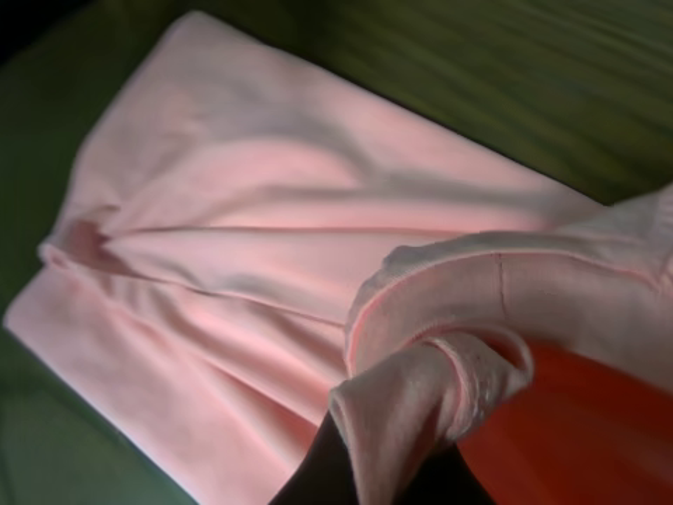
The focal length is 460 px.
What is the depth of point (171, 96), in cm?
22.9
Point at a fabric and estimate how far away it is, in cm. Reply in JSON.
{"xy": [260, 177], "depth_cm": 20.4}
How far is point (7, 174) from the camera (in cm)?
28.8
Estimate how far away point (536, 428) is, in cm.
14.3
